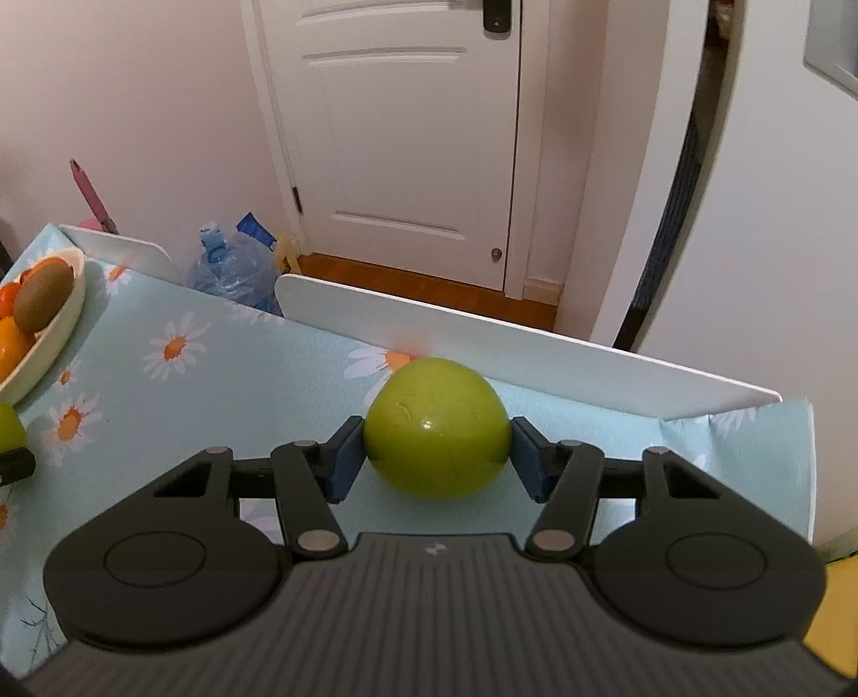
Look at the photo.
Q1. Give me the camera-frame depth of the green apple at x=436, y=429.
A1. approximately 118mm

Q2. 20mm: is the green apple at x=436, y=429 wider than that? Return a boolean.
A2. true

